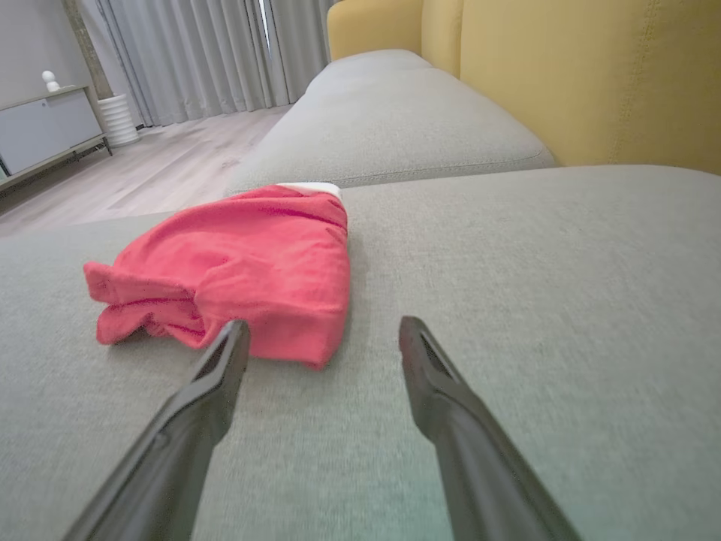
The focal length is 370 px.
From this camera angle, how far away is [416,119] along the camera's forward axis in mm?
718

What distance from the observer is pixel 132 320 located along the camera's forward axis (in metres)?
0.202

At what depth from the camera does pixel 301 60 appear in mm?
3405

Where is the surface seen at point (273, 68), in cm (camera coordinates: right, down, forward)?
(-79.4, -184.0, 342.3)

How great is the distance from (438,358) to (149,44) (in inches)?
169.77

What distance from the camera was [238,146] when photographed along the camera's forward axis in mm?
2401

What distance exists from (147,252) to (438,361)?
21.6 centimetres

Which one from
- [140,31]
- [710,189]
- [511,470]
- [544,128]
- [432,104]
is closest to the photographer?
[511,470]

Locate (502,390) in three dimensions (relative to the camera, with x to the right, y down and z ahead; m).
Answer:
(0.067, 0.057, 0.179)

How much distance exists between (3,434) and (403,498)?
0.218 meters

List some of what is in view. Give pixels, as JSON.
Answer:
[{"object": "white band", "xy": [323, 188]}]

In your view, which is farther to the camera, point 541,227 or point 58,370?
point 541,227

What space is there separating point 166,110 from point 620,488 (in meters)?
4.346

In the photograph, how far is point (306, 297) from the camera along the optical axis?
19.4 cm

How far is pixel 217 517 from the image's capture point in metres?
0.139

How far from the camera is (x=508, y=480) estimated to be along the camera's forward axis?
0.064 metres

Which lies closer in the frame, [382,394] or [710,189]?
[382,394]

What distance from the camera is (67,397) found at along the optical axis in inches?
7.45
